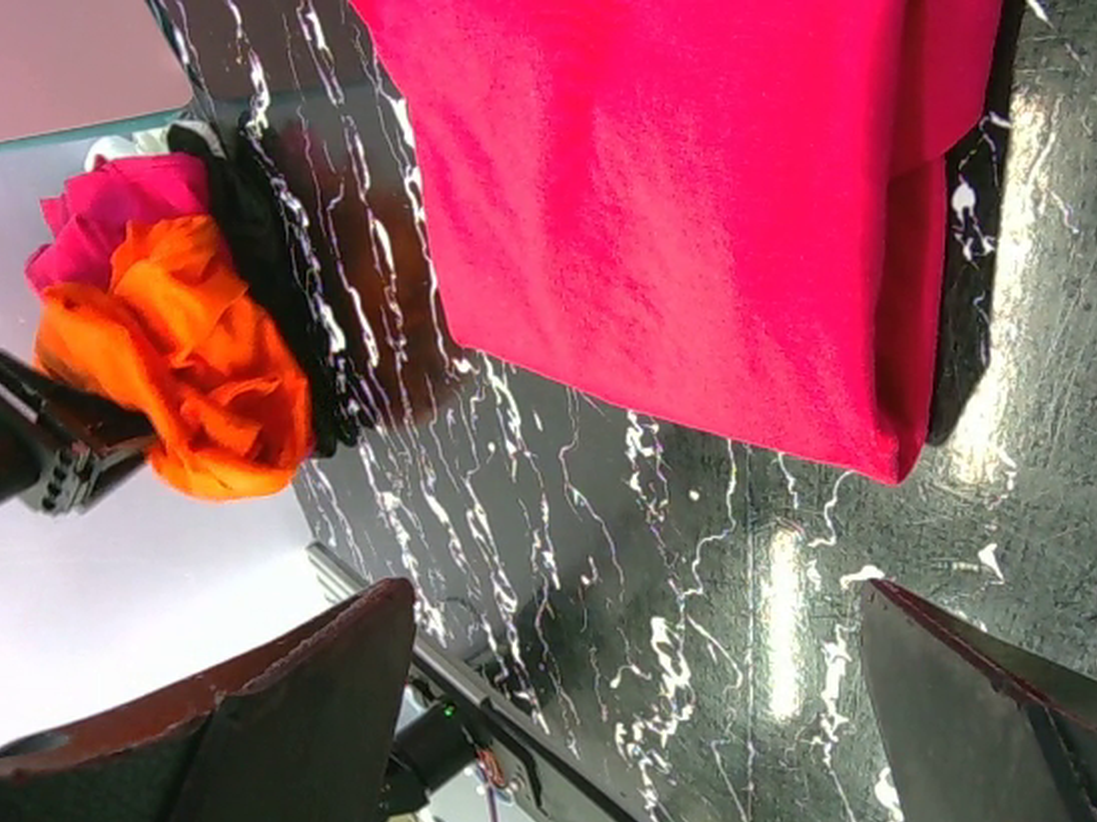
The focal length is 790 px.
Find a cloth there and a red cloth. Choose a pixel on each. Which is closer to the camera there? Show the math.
Cloth there: pixel (173, 345), depth ≈ 48.4 cm
Red cloth: pixel (683, 199), depth ≈ 20.8 cm
Compare the depths: 20.8 < 48.4
Closer: red cloth
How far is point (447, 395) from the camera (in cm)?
44.7
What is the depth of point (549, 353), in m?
0.292
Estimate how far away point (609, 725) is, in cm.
50.2
